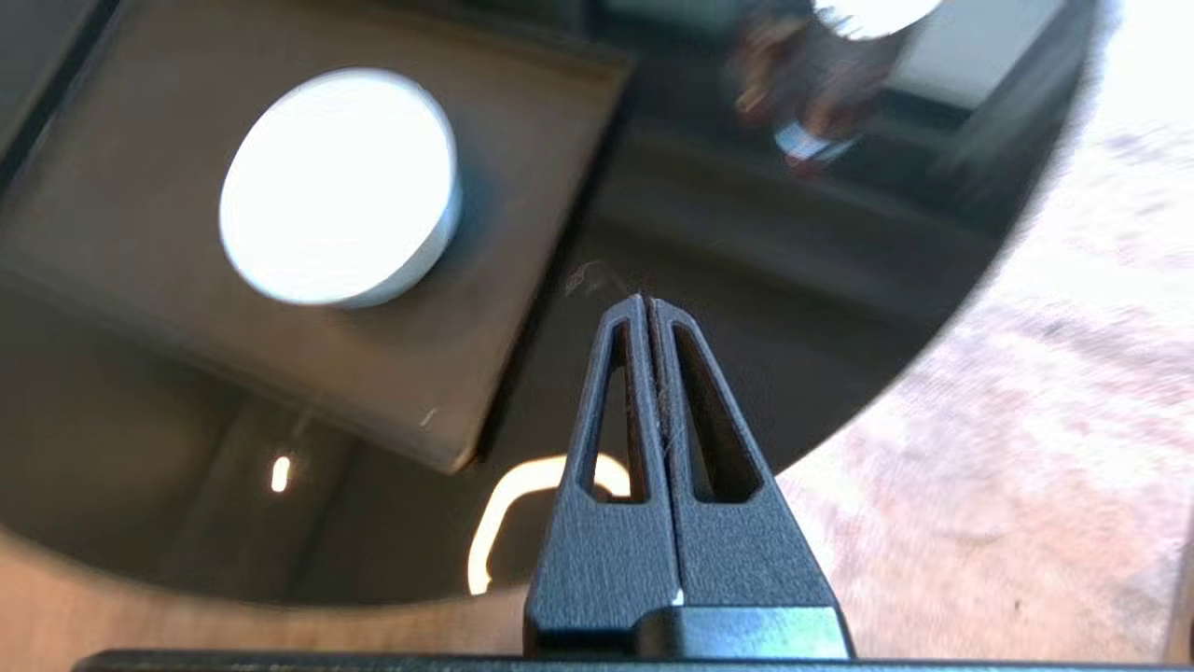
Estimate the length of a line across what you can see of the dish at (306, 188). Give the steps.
True size ≈ 12.9 cm
Endpoints: (222, 188), (461, 188)
Size in the image = 461 − 222 = 239 px
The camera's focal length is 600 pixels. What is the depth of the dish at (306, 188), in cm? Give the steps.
Distance from the camera = focal length × true size / size in the image = 600 × 12.9 / 239 = 32.4 cm
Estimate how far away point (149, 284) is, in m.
0.368
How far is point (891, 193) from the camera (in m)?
0.324
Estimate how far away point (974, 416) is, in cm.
70.2
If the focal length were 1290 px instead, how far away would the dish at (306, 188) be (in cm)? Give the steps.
Distance from the camera = focal length × true size / size in the image = 1290 × 12.9 / 239 = 69.6 cm
